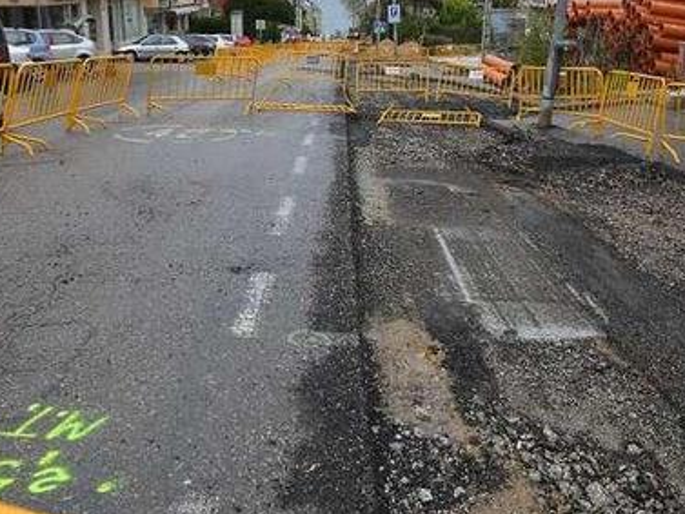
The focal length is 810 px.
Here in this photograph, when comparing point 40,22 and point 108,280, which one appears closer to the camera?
point 108,280

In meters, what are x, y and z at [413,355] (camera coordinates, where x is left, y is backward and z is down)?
(-0.40, -4.65, 0.55)

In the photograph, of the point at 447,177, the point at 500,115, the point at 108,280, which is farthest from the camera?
the point at 500,115

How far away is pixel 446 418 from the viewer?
396cm

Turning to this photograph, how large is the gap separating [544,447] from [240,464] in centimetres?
138

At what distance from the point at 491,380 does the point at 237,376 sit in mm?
1347

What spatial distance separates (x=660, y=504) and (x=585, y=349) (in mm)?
1523

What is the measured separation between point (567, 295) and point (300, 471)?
117 inches

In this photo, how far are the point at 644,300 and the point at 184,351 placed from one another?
127 inches

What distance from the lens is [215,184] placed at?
8.85 m

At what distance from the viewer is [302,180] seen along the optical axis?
30.0 ft

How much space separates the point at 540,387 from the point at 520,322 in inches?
36.7

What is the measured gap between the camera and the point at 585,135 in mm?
12938

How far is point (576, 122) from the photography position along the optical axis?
46.9 ft

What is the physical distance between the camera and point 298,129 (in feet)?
43.0

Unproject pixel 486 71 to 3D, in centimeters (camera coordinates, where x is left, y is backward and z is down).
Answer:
(-398, -2237, -516)

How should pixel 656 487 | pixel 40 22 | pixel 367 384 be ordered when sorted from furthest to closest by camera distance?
pixel 40 22, pixel 367 384, pixel 656 487

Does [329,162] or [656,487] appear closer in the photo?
[656,487]

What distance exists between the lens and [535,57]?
21.1 m

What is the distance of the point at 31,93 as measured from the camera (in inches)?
464

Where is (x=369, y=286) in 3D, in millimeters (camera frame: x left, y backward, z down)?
(-192, -5754, 198)

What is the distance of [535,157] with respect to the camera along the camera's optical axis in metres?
11.3

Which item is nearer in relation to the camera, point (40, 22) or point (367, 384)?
point (367, 384)
